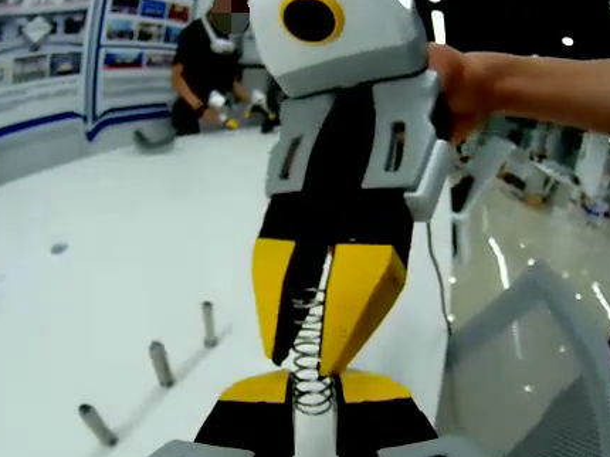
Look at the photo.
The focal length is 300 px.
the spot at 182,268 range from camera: 16 in.
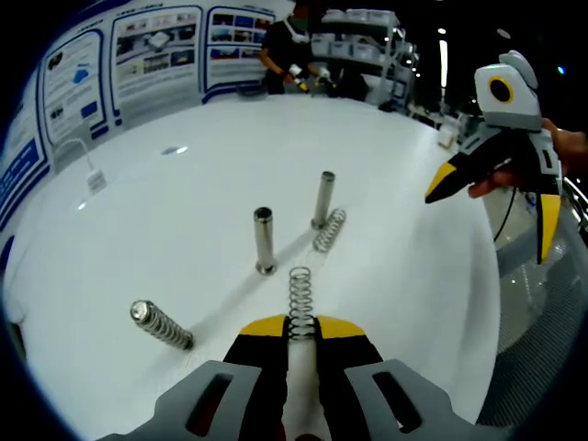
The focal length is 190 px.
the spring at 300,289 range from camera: 6 in.
